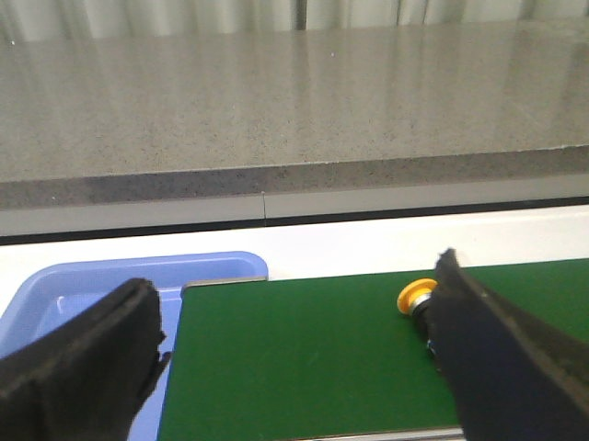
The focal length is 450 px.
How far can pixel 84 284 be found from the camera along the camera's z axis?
0.498 m

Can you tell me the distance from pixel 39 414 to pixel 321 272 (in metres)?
0.468

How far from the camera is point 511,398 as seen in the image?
7.8 centimetres

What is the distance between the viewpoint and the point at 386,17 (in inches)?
42.12

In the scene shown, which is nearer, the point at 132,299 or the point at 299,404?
the point at 132,299

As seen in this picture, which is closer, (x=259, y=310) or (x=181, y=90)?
(x=259, y=310)

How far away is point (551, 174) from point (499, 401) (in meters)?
0.585

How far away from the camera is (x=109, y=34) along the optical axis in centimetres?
105.9

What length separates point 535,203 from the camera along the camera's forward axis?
2.029 ft

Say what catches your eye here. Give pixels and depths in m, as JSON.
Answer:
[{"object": "cap", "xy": [416, 296], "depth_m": 0.370}, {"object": "blue tray", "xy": [83, 289], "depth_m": 0.500}]

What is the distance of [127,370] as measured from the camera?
0.092 meters

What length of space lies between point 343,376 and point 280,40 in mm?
841

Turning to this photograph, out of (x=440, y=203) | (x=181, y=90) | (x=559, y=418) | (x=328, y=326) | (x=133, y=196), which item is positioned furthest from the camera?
(x=181, y=90)

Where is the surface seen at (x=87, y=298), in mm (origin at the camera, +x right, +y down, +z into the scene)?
(-227, 108, 499)

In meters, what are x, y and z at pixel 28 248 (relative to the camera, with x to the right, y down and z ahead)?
(-0.339, 0.062, 0.577)

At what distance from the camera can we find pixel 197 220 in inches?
23.46

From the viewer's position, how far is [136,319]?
0.310ft
